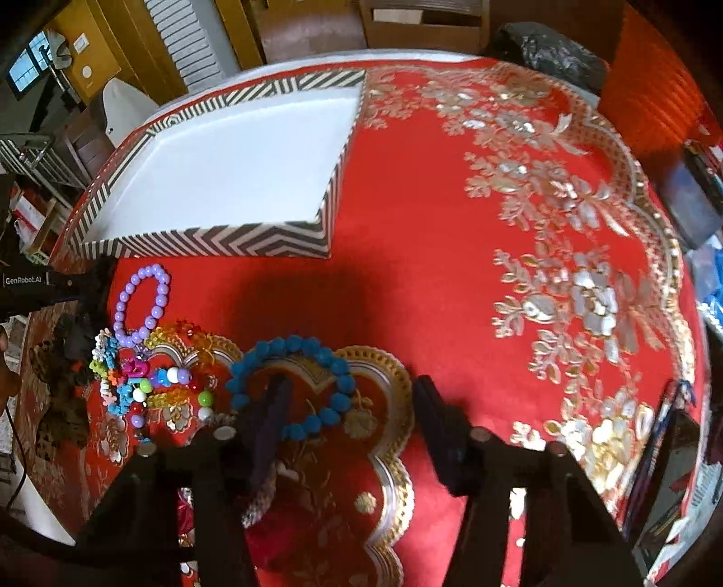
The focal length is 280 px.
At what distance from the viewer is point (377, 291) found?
0.508 feet

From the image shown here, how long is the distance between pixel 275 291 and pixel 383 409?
3.63 inches

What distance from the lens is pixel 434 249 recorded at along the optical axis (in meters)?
0.161

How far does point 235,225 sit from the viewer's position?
0.140 metres

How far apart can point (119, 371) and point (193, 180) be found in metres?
0.192

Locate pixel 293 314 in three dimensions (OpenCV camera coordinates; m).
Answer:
(-0.032, 0.003, 0.156)

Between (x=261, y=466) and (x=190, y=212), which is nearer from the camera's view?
(x=261, y=466)

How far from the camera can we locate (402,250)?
0.163 m

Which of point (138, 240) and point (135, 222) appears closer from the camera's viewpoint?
point (138, 240)

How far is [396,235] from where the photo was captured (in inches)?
6.61

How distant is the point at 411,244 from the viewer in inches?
6.45

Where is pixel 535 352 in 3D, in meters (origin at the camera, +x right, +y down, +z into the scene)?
(0.105, 0.025, 0.129)

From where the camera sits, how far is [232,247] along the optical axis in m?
0.164

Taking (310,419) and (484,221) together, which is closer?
(310,419)

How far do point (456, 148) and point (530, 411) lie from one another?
209mm

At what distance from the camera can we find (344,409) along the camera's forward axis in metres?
0.129

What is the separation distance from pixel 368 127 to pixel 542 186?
0.544 ft
